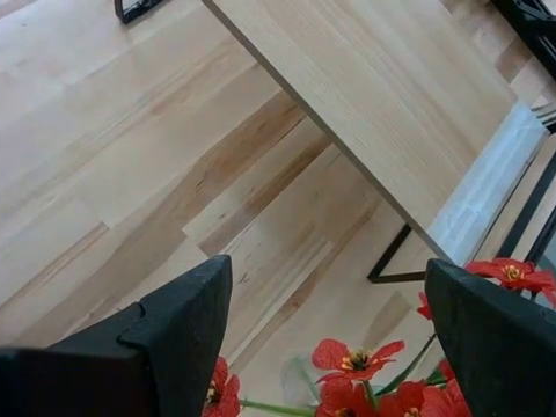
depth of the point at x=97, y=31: 39.9cm
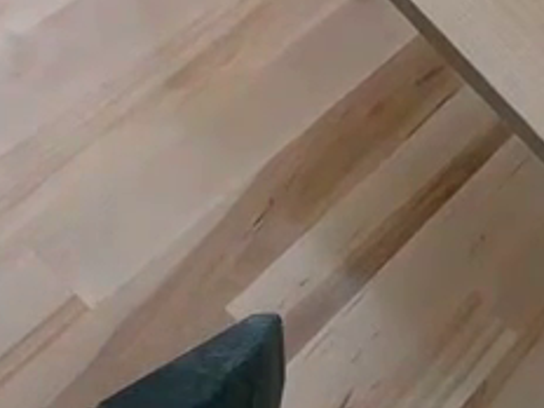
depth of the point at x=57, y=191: 40.9cm
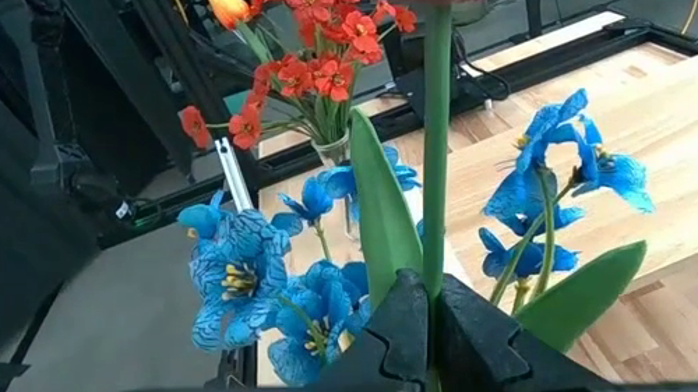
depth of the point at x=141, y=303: 199.8cm
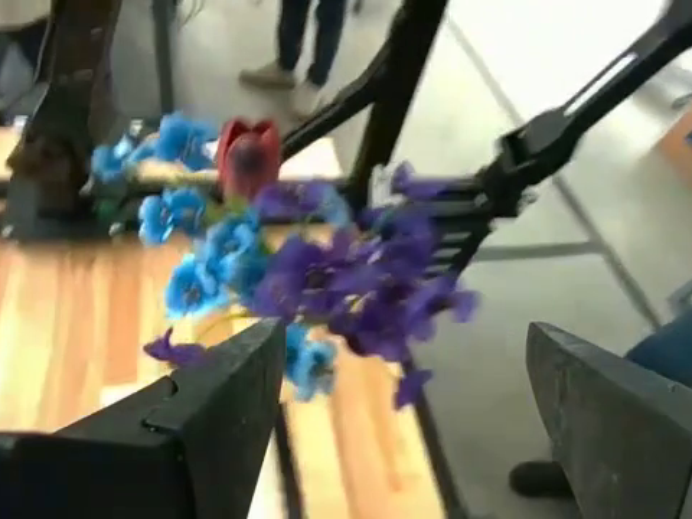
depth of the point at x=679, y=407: 6.5cm
